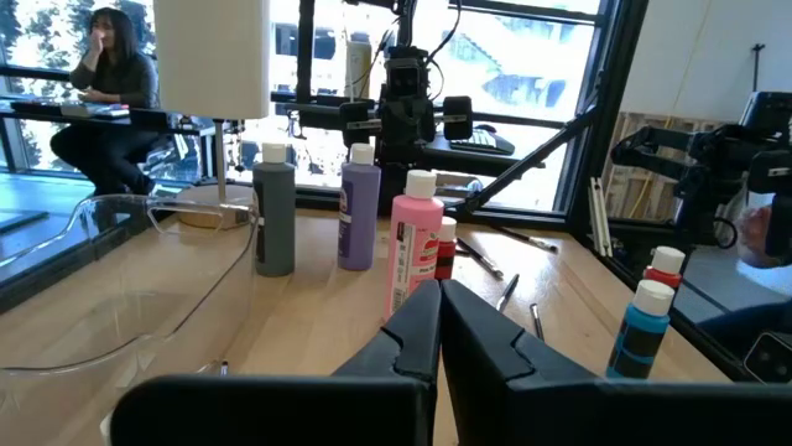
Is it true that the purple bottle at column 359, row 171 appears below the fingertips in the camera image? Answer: no
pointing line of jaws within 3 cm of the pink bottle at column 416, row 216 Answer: no
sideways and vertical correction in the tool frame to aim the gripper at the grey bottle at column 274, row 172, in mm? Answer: left by 155 mm / down by 42 mm
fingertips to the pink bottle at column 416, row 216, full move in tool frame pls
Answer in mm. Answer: right by 4 mm / down by 62 mm / forward by 257 mm
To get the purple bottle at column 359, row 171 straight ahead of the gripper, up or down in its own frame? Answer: down
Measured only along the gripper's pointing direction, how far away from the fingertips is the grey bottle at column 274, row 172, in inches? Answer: 13.9 in
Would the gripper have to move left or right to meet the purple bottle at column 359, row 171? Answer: left
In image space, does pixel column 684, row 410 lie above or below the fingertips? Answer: below
